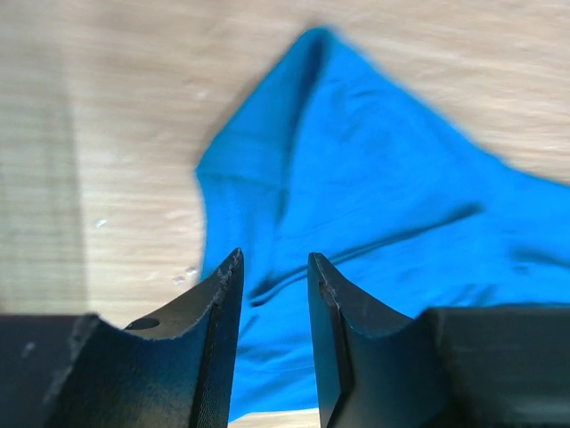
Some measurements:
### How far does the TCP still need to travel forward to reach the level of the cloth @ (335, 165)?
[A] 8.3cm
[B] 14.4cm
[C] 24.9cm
[A] 8.3cm

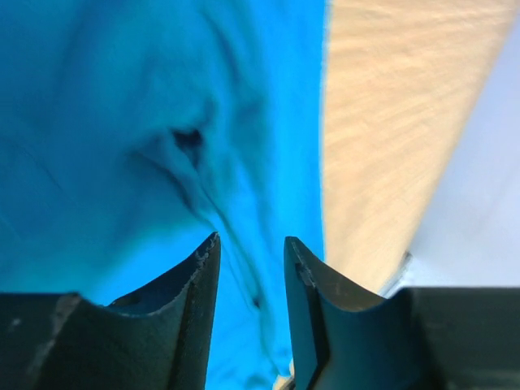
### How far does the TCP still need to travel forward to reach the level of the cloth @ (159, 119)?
1.1cm

